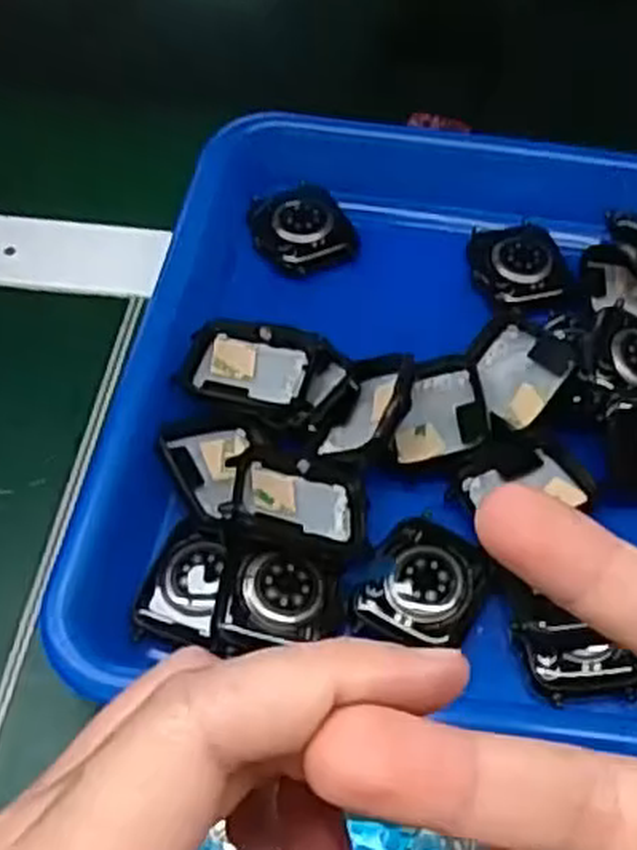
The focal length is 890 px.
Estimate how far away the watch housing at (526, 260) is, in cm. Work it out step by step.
Endpoints: (468, 266), (568, 266)
True span: about 4.0 cm
Apparent span = 568 - 468 = 100 px
Distance = focal length * true span / apparent span = 890 * 4.0 / 100 = 35.6 cm
